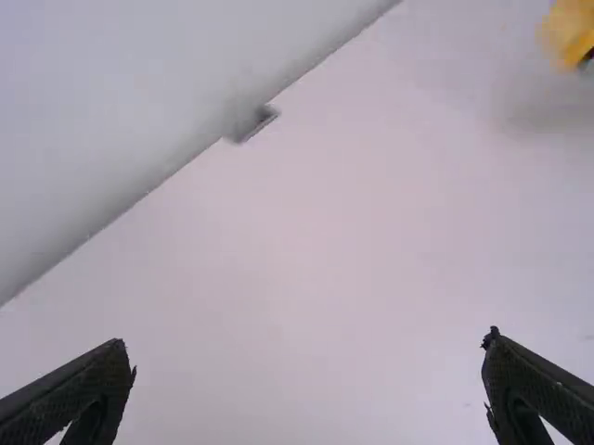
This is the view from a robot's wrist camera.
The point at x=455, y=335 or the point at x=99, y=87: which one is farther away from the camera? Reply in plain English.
Measured from the camera, the farther of the point at x=455, y=335 and the point at x=99, y=87 is the point at x=99, y=87.
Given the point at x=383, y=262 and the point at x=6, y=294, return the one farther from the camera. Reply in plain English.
Of the point at x=383, y=262 and the point at x=6, y=294, the one with the larger depth is the point at x=6, y=294.
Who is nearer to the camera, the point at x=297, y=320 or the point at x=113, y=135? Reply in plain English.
Comparing how far the point at x=297, y=320 and the point at x=113, y=135 are from the camera, the nearer is the point at x=297, y=320.
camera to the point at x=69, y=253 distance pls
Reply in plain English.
In this image, the depth of the point at x=69, y=253 is roughly 14.7 inches.
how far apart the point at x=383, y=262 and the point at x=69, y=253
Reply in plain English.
The distance of the point at x=383, y=262 from the point at x=69, y=253 is about 12.6 inches.
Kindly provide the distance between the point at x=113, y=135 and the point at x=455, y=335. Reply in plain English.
The real-world distance between the point at x=113, y=135 and the point at x=455, y=335 is approximately 13.7 inches.
